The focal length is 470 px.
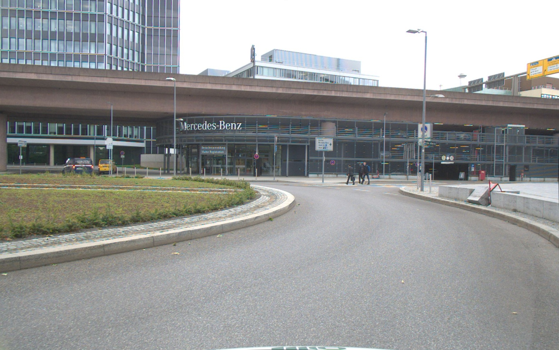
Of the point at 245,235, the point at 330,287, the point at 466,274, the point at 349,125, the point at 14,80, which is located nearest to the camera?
the point at 330,287

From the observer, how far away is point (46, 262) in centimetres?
639

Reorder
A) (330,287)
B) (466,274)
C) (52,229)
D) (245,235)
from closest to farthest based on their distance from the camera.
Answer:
(330,287) → (466,274) → (52,229) → (245,235)

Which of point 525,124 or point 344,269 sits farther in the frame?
point 525,124

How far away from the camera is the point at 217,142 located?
5925 centimetres

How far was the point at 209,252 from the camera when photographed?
7899 mm

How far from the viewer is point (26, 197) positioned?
12218 mm

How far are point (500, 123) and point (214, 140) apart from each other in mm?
44802

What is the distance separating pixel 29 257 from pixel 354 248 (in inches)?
210

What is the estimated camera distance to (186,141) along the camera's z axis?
61280 millimetres

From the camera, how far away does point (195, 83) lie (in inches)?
2273

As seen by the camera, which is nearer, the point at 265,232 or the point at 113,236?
the point at 113,236

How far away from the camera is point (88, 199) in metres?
12.7

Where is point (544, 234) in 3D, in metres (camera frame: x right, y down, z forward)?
(6.09, 1.40, 11.01)

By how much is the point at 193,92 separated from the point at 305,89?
47.4ft

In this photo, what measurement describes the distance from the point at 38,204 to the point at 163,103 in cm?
5156

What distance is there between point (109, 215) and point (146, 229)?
0.77 m

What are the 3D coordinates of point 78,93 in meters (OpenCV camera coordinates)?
(-25.66, -9.36, 58.78)

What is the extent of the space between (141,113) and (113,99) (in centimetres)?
422

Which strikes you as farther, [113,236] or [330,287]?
[113,236]

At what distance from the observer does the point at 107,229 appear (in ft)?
29.2

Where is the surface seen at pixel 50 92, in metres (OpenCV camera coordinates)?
(-28.87, -9.31, 58.08)

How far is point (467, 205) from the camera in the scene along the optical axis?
1767 centimetres
